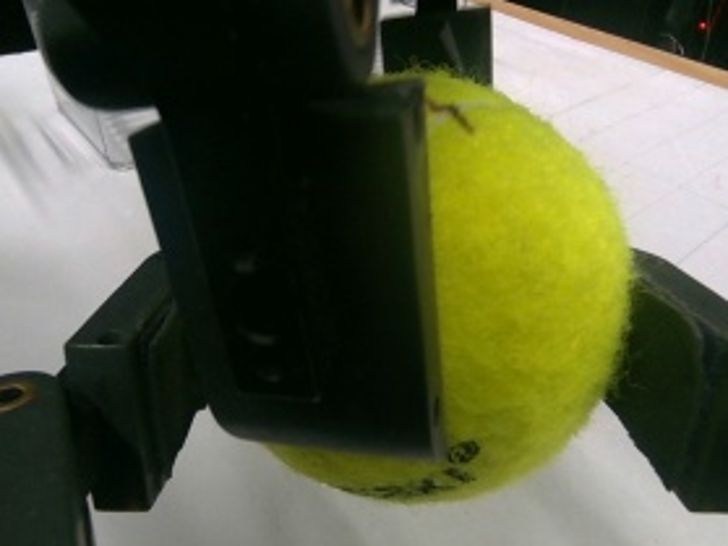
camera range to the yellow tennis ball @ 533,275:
0.057 m
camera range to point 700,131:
0.338 m
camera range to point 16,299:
0.204 m
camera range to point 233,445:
0.165 m
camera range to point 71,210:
0.247 m
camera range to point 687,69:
0.426 m
